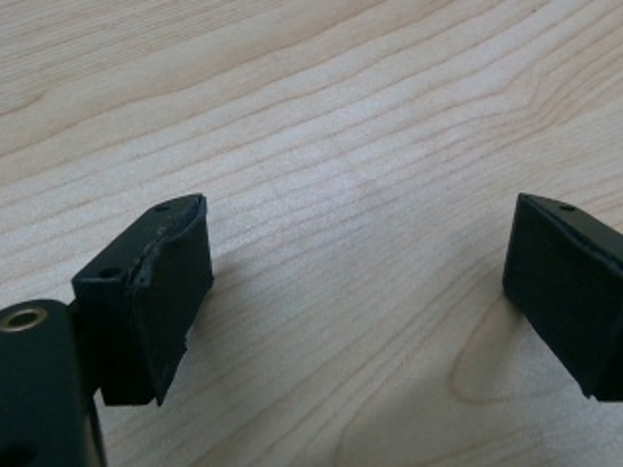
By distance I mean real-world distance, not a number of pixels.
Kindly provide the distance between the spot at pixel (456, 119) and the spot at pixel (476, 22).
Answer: about 44 mm
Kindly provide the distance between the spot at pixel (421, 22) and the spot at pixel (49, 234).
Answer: about 132 mm
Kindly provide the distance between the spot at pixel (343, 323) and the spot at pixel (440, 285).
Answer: about 26 mm
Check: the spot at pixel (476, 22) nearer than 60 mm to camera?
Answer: no
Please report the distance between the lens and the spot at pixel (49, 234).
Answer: about 113 mm
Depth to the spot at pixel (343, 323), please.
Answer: about 101 mm
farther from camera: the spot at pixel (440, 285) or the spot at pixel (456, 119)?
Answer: the spot at pixel (456, 119)
